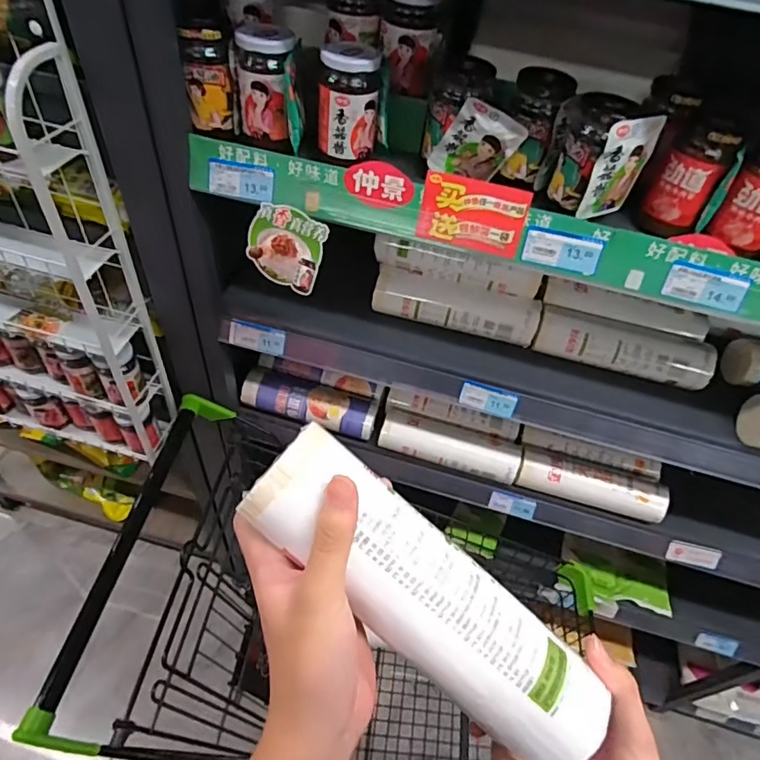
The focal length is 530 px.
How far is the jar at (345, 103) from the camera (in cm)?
54.8
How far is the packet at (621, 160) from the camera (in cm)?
51.4
